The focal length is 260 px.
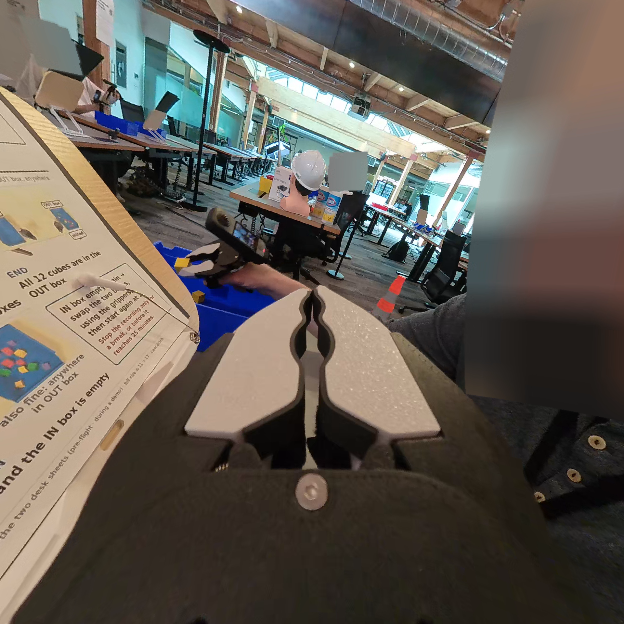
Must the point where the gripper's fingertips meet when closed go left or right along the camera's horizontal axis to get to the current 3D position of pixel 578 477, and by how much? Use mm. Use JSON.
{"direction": "right", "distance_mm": 274}

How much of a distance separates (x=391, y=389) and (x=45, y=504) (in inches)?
6.50

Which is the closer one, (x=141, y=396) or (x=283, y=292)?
(x=141, y=396)

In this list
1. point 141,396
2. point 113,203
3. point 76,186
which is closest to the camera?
point 141,396

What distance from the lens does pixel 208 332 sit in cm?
44.6

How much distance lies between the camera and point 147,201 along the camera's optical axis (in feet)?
11.220

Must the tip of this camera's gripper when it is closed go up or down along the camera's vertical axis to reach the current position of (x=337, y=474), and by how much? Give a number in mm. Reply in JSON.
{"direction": "down", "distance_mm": 42}

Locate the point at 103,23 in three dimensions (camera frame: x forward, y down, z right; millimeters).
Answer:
(2951, -3255, -2354)

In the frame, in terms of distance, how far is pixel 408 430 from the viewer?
6.3 centimetres

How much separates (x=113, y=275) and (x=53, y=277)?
0.044m

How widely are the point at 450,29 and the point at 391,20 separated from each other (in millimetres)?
623

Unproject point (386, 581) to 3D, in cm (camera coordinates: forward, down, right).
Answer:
(3.9, 4.0, 1.1)

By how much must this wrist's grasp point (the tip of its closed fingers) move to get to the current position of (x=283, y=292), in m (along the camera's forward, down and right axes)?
(0.393, -0.029, -0.058)

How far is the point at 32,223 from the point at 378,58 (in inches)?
179.03

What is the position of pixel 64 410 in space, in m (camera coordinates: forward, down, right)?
(0.142, 0.053, -0.134)

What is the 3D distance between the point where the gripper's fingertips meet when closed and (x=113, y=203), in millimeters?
231

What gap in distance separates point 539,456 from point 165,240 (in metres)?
2.990

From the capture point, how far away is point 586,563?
0.784 feet

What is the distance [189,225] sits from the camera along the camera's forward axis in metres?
3.180

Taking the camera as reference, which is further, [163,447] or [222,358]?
[222,358]

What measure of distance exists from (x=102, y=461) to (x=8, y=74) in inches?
299.14

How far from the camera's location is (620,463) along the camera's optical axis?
0.247 metres

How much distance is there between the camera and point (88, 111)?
258.3 cm

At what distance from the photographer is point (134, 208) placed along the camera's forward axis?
301.2 centimetres

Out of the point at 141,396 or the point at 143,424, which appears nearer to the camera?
the point at 143,424

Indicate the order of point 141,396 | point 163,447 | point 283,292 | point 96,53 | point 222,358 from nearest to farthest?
point 163,447
point 222,358
point 141,396
point 283,292
point 96,53

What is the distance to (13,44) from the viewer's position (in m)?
4.237
